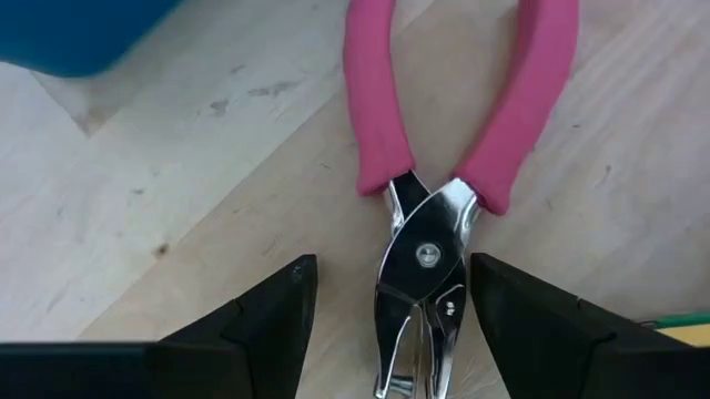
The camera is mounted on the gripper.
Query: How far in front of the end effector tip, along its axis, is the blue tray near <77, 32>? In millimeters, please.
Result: 15
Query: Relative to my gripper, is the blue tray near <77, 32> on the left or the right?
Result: left
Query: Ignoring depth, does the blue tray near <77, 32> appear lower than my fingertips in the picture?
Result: no
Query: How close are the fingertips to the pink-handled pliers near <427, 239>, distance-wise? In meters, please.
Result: 0.016
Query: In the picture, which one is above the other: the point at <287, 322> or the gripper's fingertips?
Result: the gripper's fingertips
